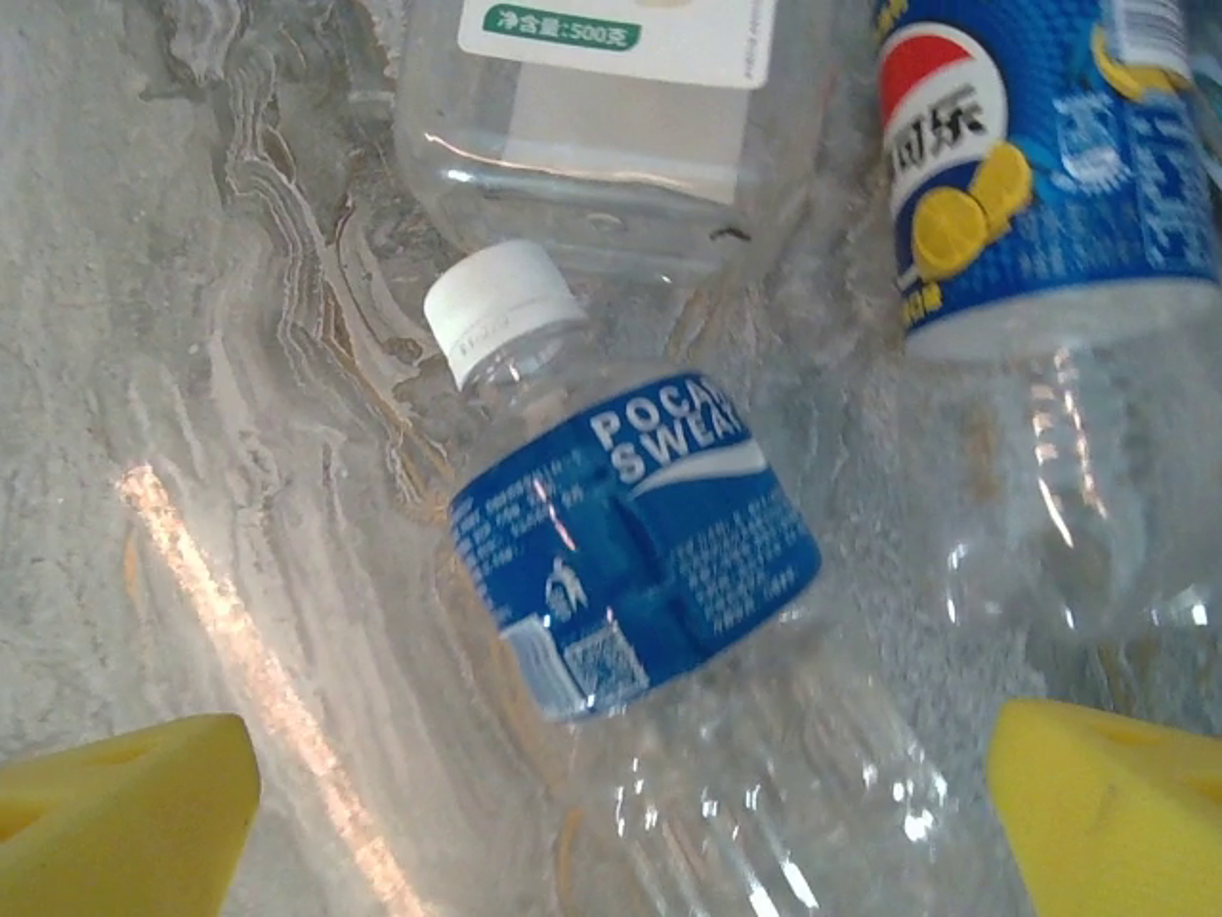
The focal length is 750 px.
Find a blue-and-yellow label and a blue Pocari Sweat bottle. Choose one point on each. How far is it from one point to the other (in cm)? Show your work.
Blue-and-yellow label: at (1041, 138), depth: about 13.3 cm
Blue Pocari Sweat bottle: at (638, 553), depth: about 12.2 cm
Offset in the image plane: about 10.4 cm
Depth offset = 13.3 - 12.2 = 1.1 cm
Straight-line distance = sqrt(offset in the image plane^2 + depth offset^2) = sqrt(10.4^2 + 1.1^2) = 10.5 cm
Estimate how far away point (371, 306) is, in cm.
19.5
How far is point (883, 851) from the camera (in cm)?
17.7
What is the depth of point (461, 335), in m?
0.148
